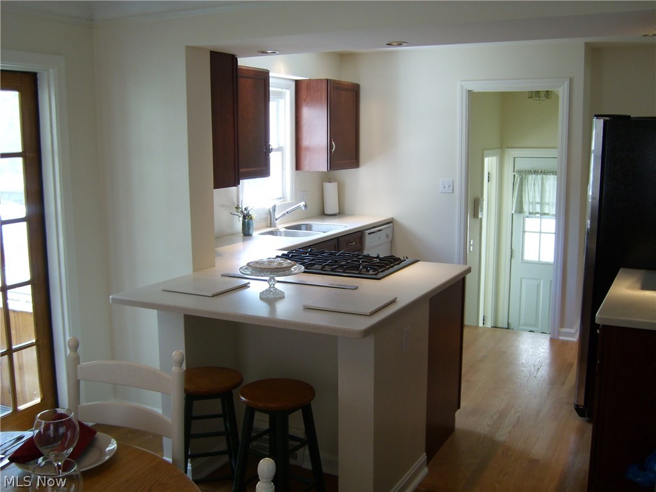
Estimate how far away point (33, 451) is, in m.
1.823
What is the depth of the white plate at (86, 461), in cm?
187.9
